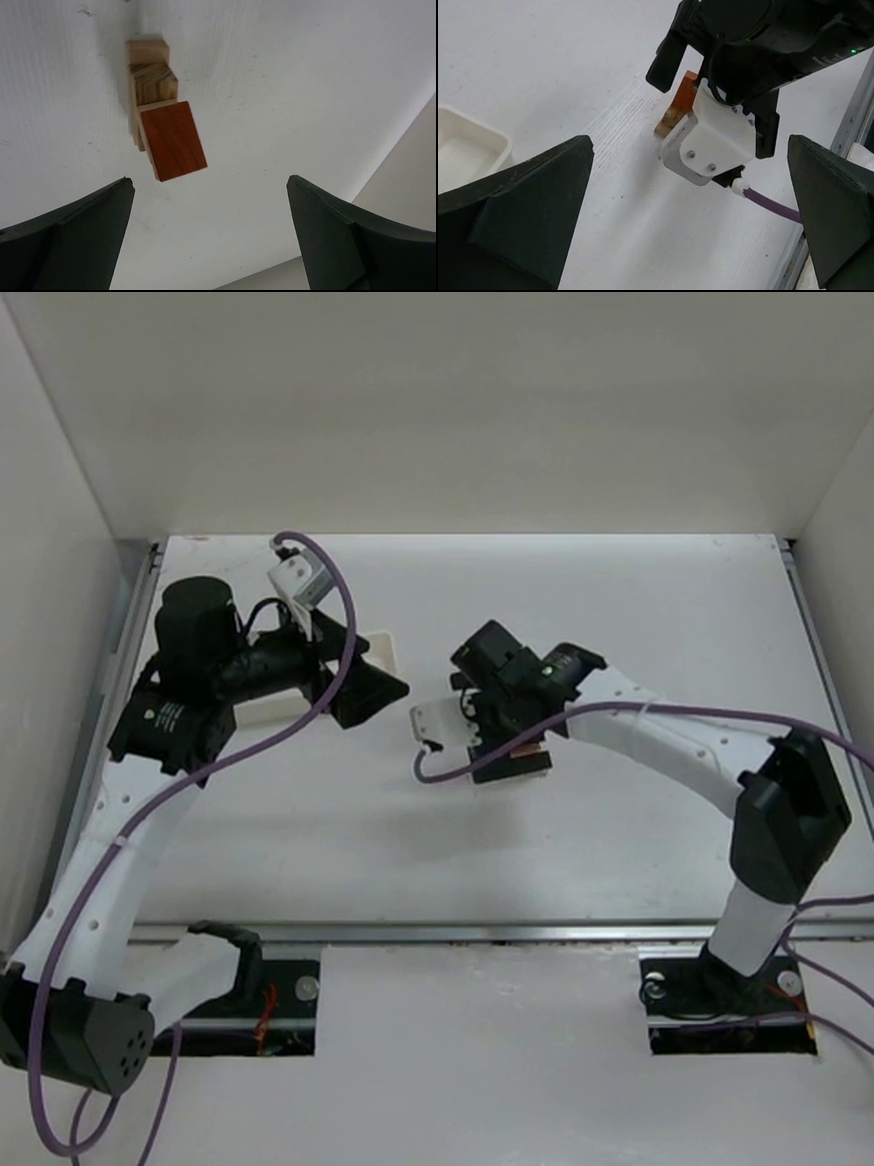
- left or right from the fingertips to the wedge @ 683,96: left
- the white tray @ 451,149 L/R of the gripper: left
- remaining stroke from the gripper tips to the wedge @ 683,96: 18.9 centimeters
